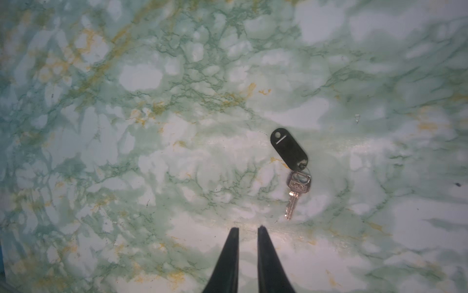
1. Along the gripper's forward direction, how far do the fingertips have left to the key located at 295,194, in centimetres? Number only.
7.2
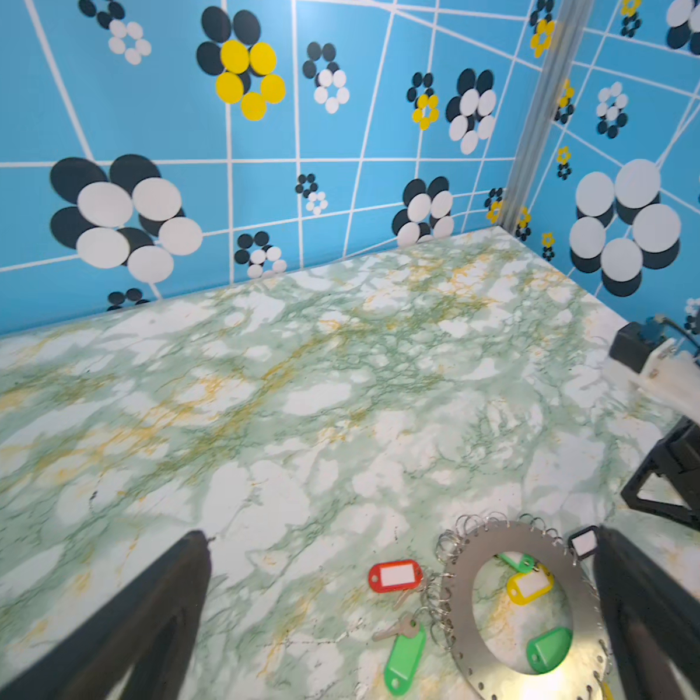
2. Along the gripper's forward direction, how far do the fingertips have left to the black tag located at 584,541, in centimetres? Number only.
20.0
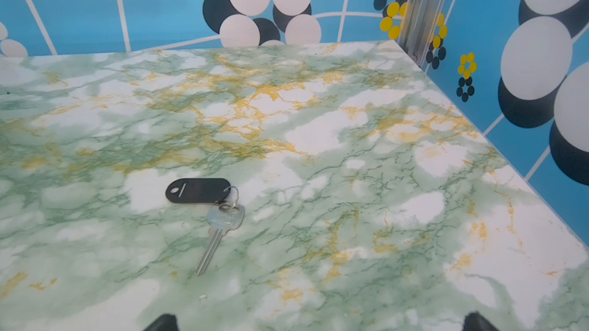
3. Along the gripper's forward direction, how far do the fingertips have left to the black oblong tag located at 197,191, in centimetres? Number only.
12.7
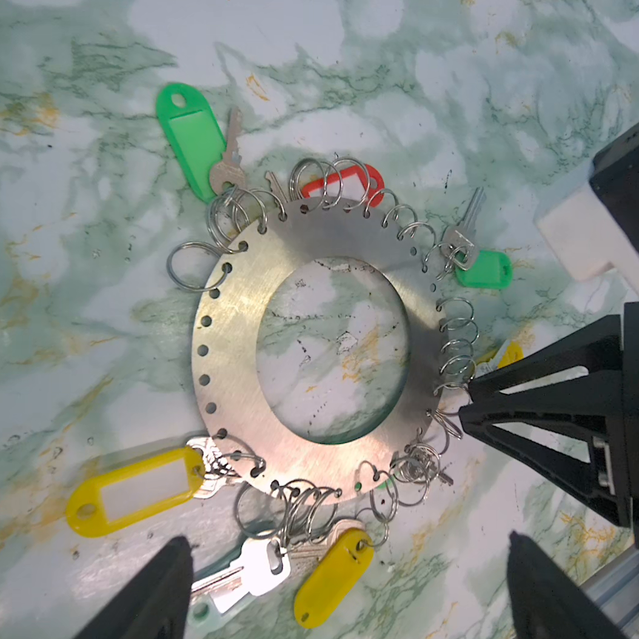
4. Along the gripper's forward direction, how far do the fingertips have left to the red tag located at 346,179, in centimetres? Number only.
15.6
